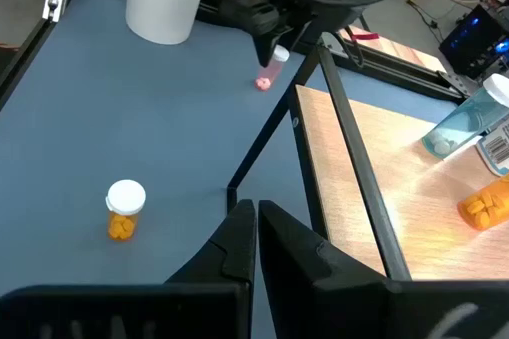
Distance from camera: which is greater, the white-capped pink bottle at column 268, row 74 or the white cap at column 126, row 193? Answer in a sentence.
Comparing the white cap at column 126, row 193 and the white-capped pink bottle at column 268, row 74, the more distant object is the white-capped pink bottle.
gripper aperture needed for the white cap at column 126, row 193? Answer in a sentence.
The breadth of the white cap at column 126, row 193 is about 0.027 meters.
